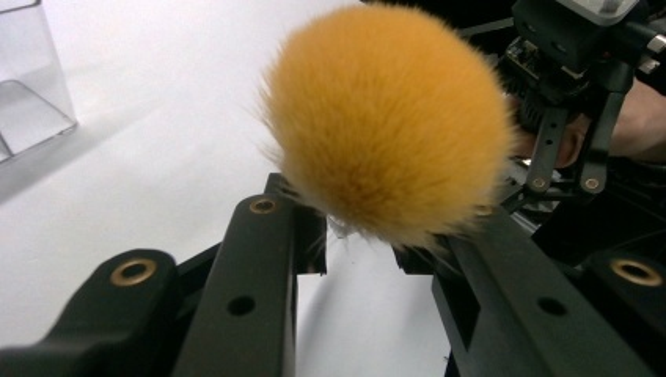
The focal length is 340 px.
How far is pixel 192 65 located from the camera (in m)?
0.30

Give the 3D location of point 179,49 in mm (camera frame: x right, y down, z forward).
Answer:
(-140, -127, 310)

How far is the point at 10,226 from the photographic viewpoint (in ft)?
0.60

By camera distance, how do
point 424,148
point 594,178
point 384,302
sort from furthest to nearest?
point 384,302, point 594,178, point 424,148

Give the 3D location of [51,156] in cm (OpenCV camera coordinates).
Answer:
(-17.7, -2.0, 21.2)

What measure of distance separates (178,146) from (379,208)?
218 millimetres

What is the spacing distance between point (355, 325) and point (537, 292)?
174 millimetres

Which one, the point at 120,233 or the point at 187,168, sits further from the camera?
the point at 187,168

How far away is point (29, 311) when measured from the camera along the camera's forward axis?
0.17 metres

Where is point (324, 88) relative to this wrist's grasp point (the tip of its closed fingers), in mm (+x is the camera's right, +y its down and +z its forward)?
(-7, -17, -35)

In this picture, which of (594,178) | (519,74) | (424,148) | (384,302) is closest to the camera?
(424,148)

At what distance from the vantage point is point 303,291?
21.8 centimetres

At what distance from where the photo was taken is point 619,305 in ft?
0.20

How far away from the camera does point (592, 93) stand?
18.1 cm

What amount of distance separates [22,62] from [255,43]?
0.702 ft

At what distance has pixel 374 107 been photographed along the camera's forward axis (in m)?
0.07

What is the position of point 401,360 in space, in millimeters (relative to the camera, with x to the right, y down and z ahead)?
(43, 109, 215)

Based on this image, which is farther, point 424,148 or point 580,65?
point 580,65

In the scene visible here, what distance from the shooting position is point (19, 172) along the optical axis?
201 millimetres

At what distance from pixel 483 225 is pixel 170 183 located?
21.0 centimetres

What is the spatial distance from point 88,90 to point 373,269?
9.72 inches

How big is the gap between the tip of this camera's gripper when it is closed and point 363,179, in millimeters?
36

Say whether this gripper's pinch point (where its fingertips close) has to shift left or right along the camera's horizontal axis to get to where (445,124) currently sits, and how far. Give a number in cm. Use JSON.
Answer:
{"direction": "right", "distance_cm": 1.9}

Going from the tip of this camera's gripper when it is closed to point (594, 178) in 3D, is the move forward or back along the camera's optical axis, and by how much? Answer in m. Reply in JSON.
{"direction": "forward", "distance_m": 0.062}

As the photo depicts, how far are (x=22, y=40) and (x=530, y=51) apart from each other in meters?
0.27

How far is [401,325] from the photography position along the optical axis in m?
0.23

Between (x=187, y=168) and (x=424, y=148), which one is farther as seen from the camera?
(x=187, y=168)
